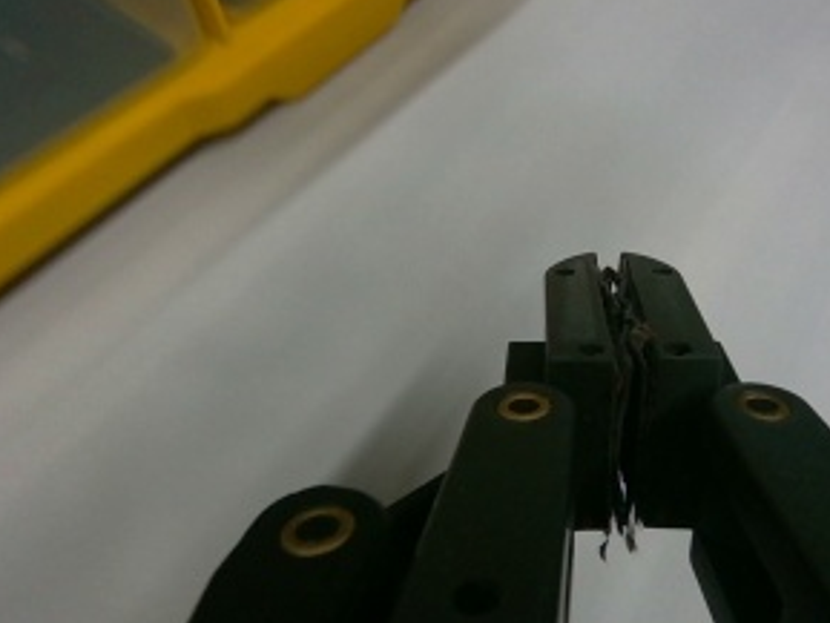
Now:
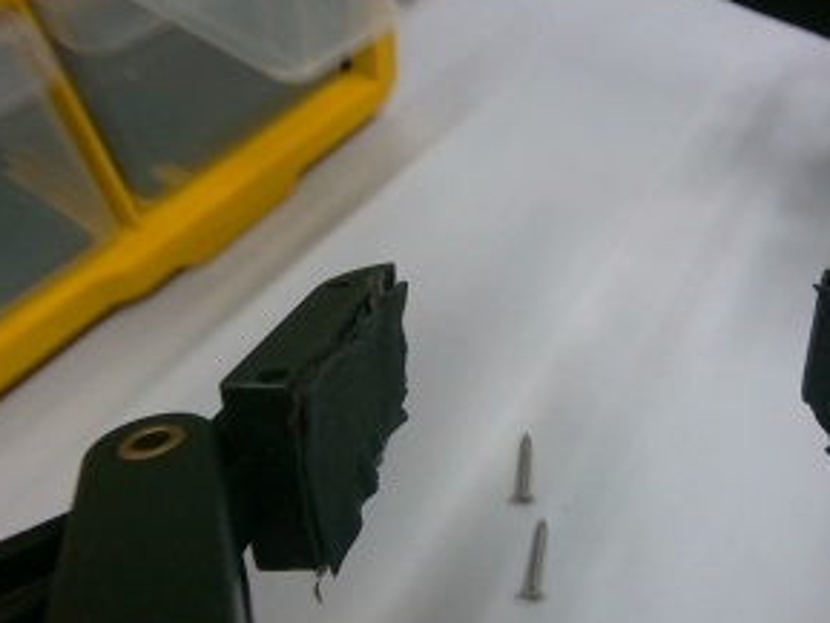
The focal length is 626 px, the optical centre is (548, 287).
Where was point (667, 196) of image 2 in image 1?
out of view
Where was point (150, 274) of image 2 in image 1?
[243, 102]
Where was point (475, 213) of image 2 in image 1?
[613, 56]
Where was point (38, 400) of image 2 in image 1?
[124, 245]
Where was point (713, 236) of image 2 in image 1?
out of view
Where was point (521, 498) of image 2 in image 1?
hidden
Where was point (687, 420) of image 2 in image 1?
out of view
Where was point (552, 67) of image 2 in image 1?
out of view
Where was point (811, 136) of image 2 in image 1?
out of view
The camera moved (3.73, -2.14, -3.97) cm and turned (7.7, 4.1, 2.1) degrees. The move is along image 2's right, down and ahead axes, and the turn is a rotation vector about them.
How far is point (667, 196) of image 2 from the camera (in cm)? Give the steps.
In image 1: out of view, so can't triangulate
Depth ≈ 30.7 cm
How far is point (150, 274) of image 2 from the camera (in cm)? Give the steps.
In image 1: (243, 102)
Lens distortion: small
With the camera's turn undone = (243, 102) rotated by (-7.7, -4.1, -2.1) degrees = (190, 197)
Disparity in y = 197 - 274 = -77 px
Pixels from centre = 197 - 287 = -90 px
Depth = (focal length · move down - pixels from centre · move ahead) / disparity = (626 · (-2.14) - (-90) · (-3.97)) / (-77) = (-1339.64 - 357.3) / (-77) = -1696.94 / (-77) = 22.0 cm
